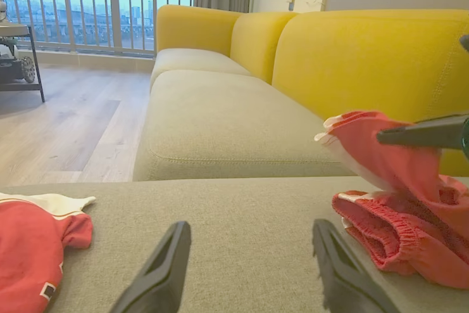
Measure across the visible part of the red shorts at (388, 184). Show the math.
Physical size ≈ 21.1 cm
Endpoints: (337, 116), (467, 289)
Apparent size = √((467 - 337)² + (289 - 116)²) = 216 px
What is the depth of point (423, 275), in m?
0.30
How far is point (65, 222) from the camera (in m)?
0.29
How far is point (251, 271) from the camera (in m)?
0.29
